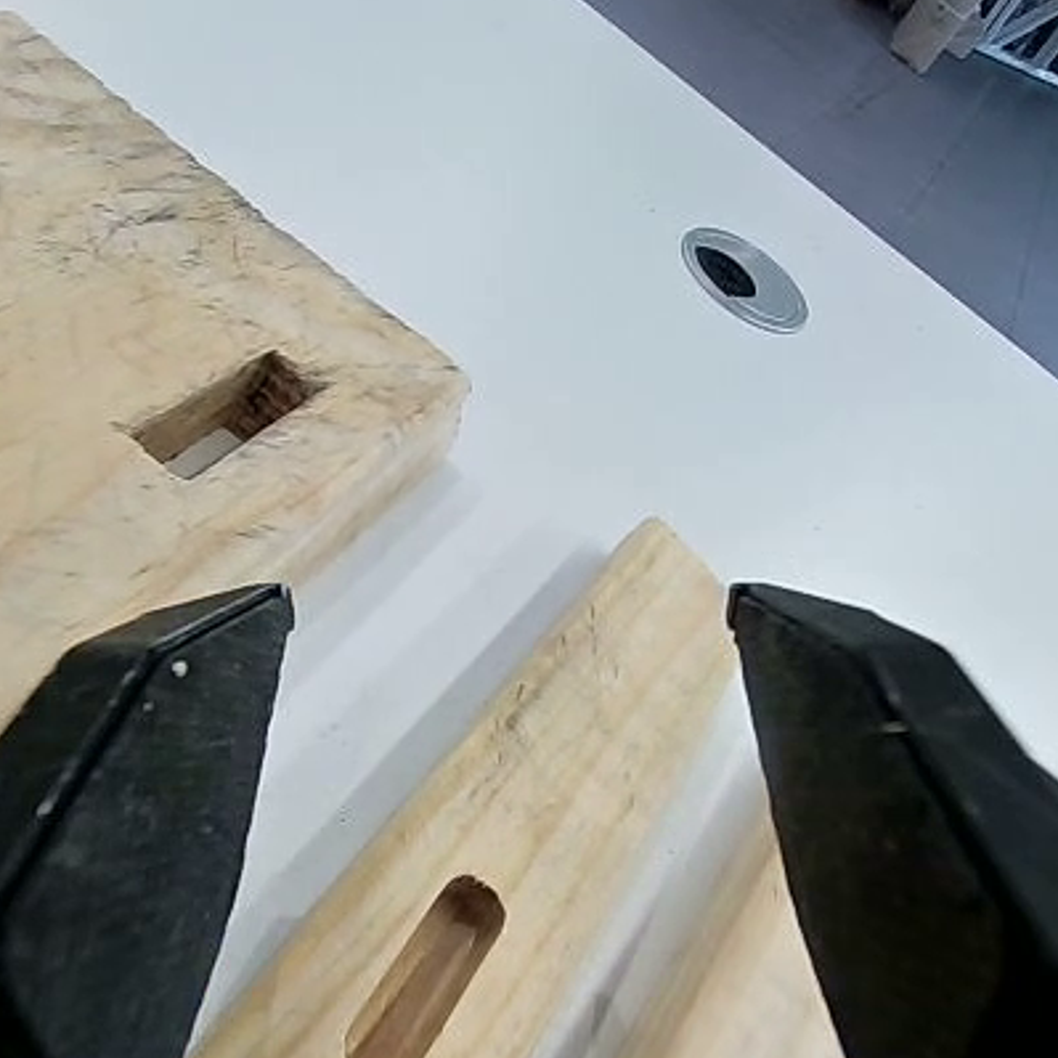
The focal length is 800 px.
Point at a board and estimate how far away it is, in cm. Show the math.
Location: (388, 1027)
Opposite edges: (396, 818), (574, 969)
Size in pixels = √((574 − 396)² + (969 − 818)²) = 233 px
Physical size ≈ 3.5 cm
Distance = focal length × physical size ÷ size in pixels = 800 × 3.5 ÷ 233 = 12.0 cm
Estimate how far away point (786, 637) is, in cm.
8.7
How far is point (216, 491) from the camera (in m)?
0.136
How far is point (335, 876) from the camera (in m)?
0.134
